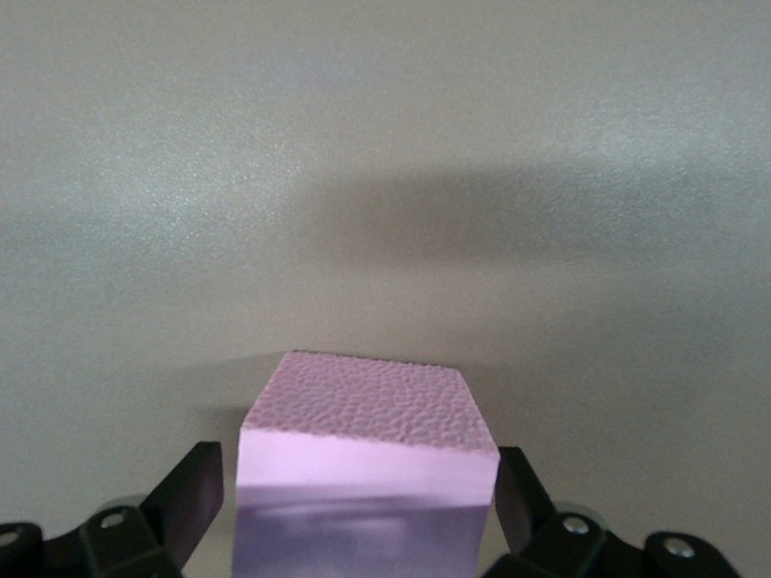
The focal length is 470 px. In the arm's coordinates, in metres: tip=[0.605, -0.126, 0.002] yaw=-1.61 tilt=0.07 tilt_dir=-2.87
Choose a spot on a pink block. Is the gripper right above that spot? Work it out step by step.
Pink block: pixel (362, 422)
Where the gripper would land: (360, 459)
Error right in the image ≈ 0.004 m
Error up in the image ≈ 0.038 m
Image right, in the arm's axes = (cos(yaw), sin(yaw)) = (cos(-1.61), sin(-1.61)) = (-0.039, -0.999)
Image up, in the arm's axes = (-sin(yaw), cos(yaw)) = (0.999, -0.039)
Move = error right × image right + error up × image up = 0.004 × (-0.039, -0.999) + 0.038 × (0.999, -0.039) = (0.038, -0.005) m
Goal = tip + move = (0.605, -0.126) + (0.038, -0.005) = (0.643, -0.131) m
Distance to move = √(0.038² + (-0.005)²) = 0.038 m
Lined up (within 0.02 m)? 0.038 ≥ 0.02, so no
